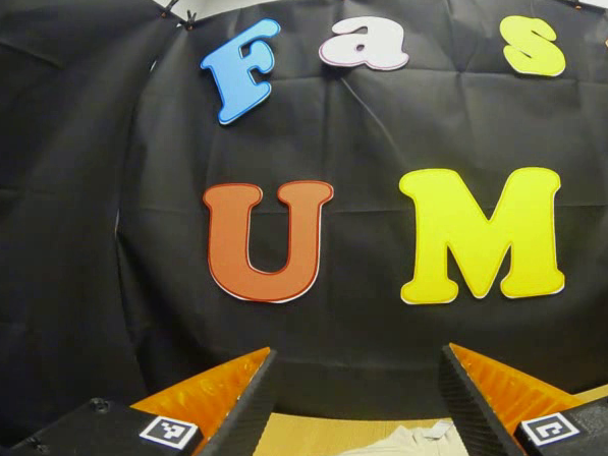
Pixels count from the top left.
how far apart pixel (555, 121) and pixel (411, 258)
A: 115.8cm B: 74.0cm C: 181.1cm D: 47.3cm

D

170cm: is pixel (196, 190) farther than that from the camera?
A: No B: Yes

A

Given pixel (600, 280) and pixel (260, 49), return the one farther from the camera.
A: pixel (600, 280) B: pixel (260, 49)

B

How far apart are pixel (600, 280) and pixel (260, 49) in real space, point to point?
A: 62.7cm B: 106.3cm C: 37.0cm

B

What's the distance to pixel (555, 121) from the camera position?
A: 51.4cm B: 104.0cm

A

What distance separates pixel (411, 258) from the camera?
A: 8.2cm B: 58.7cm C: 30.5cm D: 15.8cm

B

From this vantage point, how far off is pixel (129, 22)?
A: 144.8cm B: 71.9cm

B

